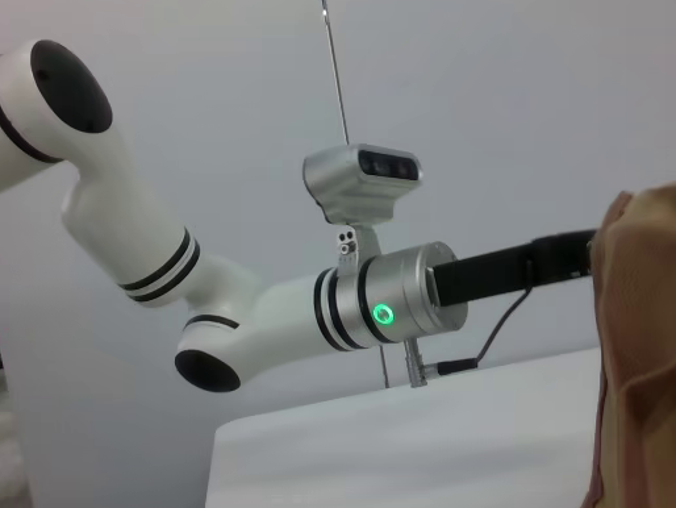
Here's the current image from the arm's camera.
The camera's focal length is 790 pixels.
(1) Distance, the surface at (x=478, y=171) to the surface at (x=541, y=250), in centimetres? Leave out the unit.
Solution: 39.5
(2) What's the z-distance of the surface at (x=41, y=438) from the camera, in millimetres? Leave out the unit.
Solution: 854
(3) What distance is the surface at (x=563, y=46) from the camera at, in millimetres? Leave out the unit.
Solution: 887
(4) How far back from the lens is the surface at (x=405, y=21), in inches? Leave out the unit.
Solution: 34.0
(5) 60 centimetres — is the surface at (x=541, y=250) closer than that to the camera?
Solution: Yes.
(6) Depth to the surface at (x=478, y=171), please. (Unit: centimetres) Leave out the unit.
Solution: 88.4
